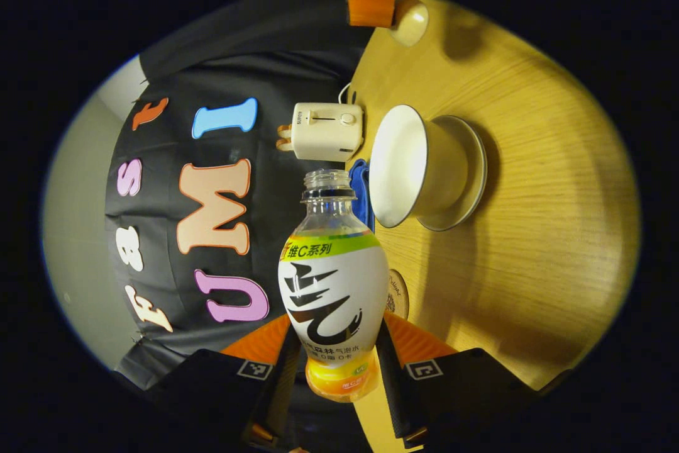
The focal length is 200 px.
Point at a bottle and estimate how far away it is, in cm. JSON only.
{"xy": [332, 265], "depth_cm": 8.2}
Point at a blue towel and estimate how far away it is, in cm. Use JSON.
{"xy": [366, 214], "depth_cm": 31.4}
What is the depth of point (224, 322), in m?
0.64
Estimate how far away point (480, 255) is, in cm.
10.7
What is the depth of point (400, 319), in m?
0.11
